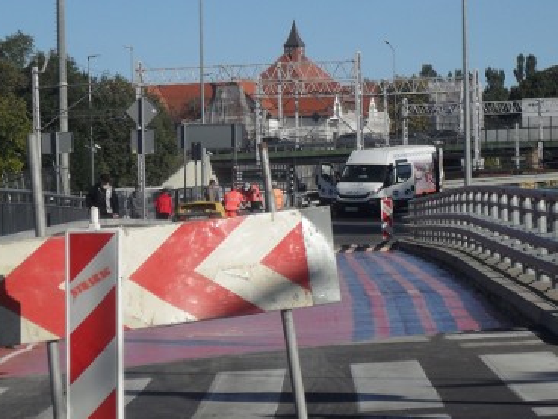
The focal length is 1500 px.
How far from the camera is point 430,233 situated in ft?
117

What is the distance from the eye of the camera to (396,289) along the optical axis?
20904 millimetres

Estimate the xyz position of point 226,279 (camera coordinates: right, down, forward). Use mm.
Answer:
(-287, 378, 8143)

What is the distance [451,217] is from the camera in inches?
1207

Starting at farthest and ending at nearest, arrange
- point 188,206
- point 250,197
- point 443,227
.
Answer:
point 250,197 > point 188,206 > point 443,227

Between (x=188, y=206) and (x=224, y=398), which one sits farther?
(x=188, y=206)

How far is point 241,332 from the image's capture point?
1536 cm

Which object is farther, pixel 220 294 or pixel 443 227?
pixel 443 227

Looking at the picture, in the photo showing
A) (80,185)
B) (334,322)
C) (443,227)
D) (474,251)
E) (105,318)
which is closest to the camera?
(105,318)

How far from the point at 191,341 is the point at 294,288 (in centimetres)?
652

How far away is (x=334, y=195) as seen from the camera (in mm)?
64680

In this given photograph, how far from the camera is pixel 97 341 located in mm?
7508

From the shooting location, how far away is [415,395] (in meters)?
9.90

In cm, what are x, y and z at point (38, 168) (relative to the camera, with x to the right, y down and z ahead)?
(-120, -20, 750)

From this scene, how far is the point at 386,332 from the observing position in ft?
48.4

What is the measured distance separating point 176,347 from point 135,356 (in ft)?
2.24

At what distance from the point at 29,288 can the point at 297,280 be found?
146cm

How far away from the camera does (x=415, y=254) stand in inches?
1284

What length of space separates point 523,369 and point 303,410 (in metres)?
3.15

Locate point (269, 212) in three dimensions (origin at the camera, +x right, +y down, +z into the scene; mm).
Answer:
(-50, 16, 8185)

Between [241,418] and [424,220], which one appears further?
[424,220]

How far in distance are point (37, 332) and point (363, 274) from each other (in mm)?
17351

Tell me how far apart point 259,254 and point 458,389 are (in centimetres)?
245
